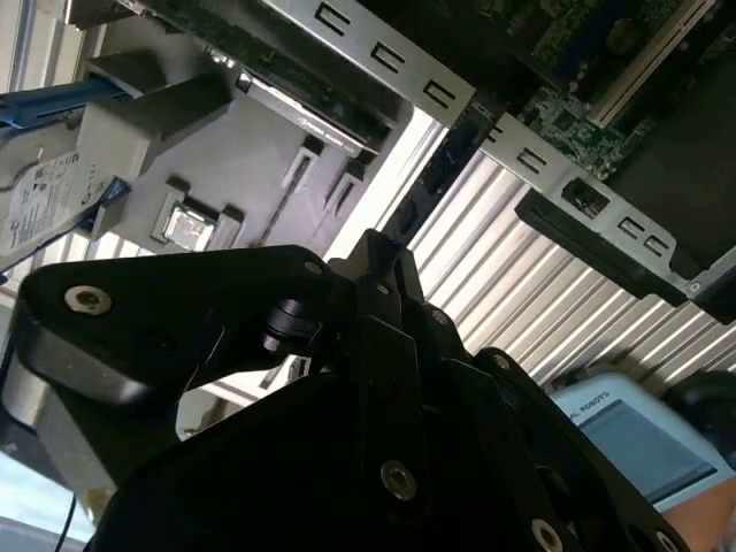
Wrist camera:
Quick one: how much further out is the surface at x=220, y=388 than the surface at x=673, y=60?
18.8 cm
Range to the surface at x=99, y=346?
6.6 cm
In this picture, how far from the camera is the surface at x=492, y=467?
7.2 cm
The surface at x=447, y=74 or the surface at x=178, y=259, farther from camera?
the surface at x=447, y=74
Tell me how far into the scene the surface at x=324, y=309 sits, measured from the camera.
10.7 cm
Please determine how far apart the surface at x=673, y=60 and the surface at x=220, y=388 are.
47.1 cm
